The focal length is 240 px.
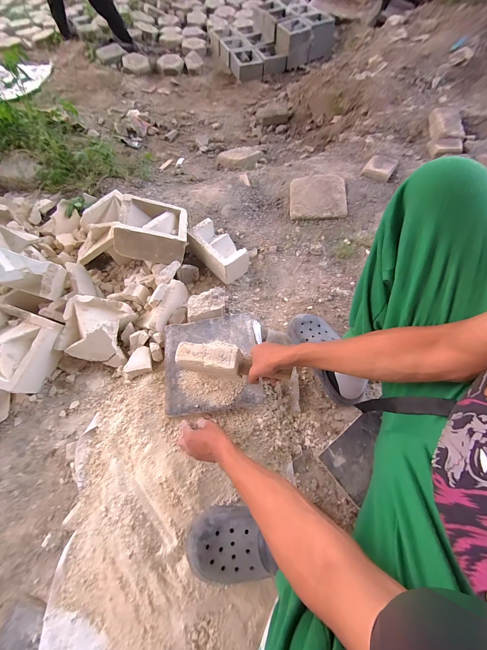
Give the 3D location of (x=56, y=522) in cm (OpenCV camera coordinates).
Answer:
(-43.5, 46.0, 56.4)

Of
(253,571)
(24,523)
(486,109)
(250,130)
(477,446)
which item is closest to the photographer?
(477,446)

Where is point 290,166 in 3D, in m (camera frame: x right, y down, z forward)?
(0.203, -0.691, 1.054)

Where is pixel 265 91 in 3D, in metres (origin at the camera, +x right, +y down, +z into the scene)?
(0.155, -1.676, 1.738)

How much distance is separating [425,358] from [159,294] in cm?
61.5

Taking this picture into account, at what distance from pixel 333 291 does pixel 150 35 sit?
8.321ft

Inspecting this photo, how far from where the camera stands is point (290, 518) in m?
0.294

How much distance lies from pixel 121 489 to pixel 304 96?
2.052m

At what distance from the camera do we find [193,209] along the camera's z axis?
0.938 m

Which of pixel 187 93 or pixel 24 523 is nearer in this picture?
pixel 24 523

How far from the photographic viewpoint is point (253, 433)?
580 millimetres

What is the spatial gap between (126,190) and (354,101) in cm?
122.7

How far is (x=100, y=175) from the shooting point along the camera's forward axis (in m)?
1.020

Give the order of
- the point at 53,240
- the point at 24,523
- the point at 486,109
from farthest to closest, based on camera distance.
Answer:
the point at 486,109, the point at 53,240, the point at 24,523

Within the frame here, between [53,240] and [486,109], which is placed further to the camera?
[486,109]

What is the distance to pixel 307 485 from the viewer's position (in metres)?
0.570

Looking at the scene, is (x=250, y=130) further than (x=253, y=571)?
Yes

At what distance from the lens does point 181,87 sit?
68.15 inches

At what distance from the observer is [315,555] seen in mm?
253

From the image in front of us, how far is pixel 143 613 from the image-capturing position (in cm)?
45.5

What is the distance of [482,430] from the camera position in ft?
0.820

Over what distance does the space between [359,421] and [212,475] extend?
1.114ft

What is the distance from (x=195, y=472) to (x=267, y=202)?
954 mm
